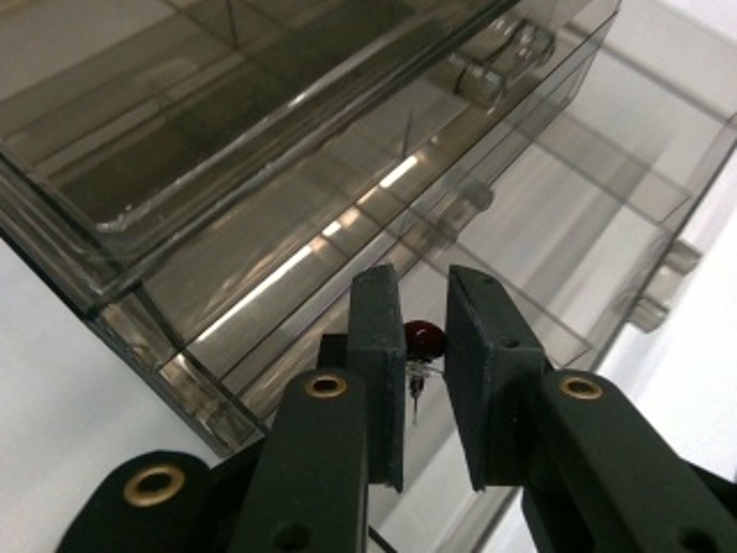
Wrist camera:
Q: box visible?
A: Yep
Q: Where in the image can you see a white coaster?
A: I can't see the white coaster here.
